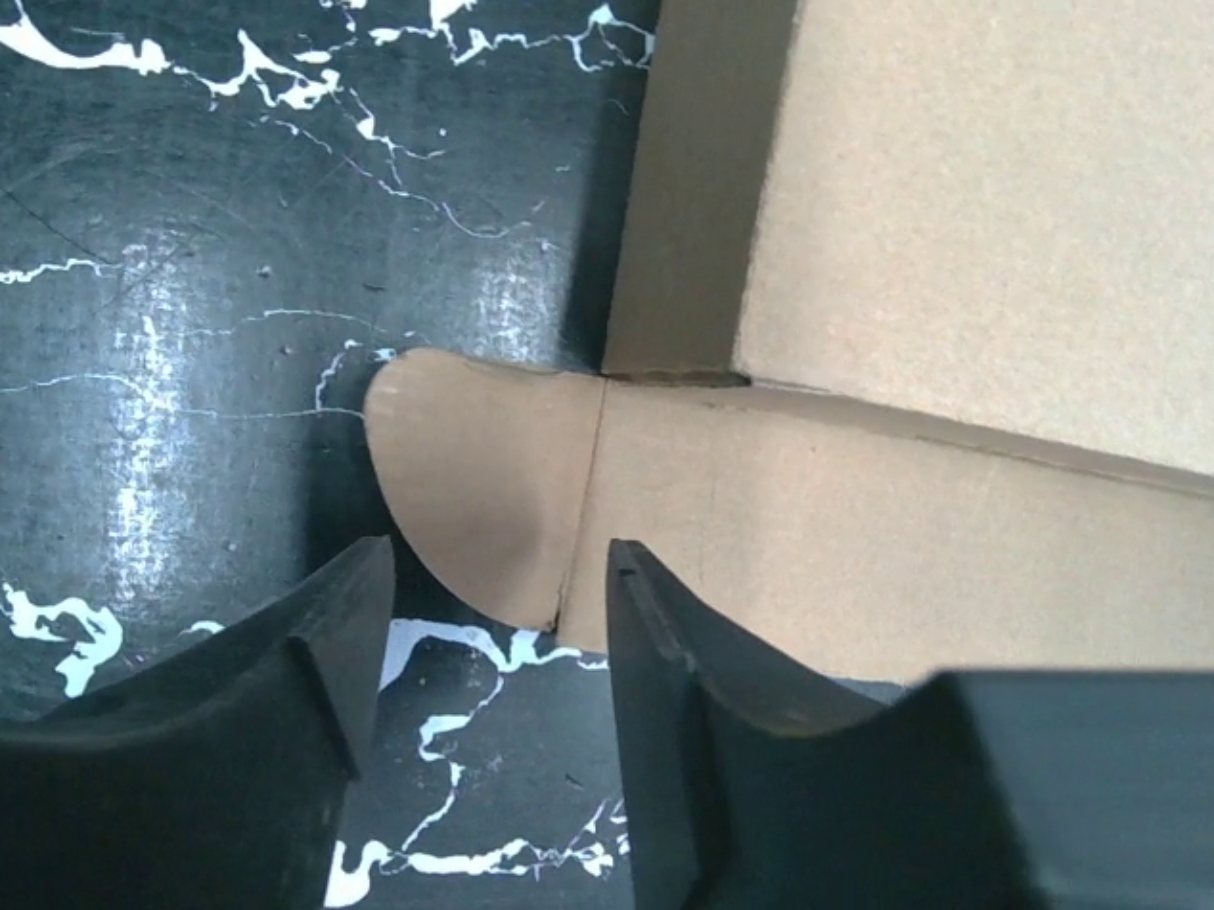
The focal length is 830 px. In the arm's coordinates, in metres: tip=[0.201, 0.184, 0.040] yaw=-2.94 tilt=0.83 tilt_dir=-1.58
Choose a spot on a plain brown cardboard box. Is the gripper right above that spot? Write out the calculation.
Plain brown cardboard box: at (990, 211)
Spot straight below the gripper: (472, 535)
Error right in the image ~ 0.068 m
Error up in the image ~ 0.056 m
Image right, in the arm's axes = (cos(yaw), sin(yaw)) = (cos(-2.94), sin(-2.94)) = (-0.980, -0.200)
Image up, in the arm's axes = (-sin(yaw), cos(yaw)) = (0.200, -0.980)
Move = error right * image right + error up * image up = 0.068 * (-0.980, -0.200) + 0.056 * (0.200, -0.980) = (-0.055, -0.068) m
Target = tip + move = (0.201, 0.184) + (-0.055, -0.068) = (0.146, 0.116) m
Length of the move = sqrt((-0.055)**2 + (-0.068)**2) = 0.087 m
Lined up (within 0.02 m)? 0.087 >= 0.02, so no
